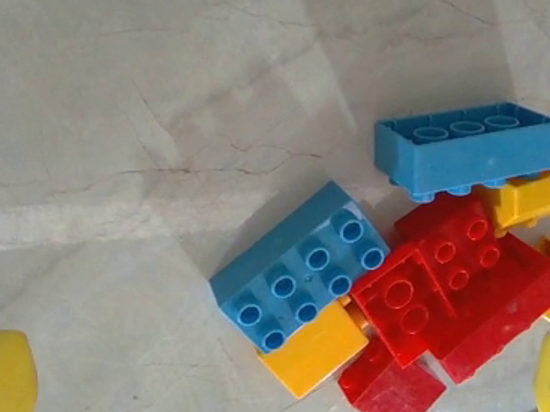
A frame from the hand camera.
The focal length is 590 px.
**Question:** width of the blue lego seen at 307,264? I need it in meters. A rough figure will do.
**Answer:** 0.04

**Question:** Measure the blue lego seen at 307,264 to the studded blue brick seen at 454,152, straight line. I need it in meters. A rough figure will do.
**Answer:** 0.07

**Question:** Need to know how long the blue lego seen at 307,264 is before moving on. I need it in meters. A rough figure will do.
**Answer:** 0.06

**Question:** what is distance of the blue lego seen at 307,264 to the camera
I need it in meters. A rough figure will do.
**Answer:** 0.21

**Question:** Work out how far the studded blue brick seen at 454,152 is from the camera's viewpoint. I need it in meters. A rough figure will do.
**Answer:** 0.21

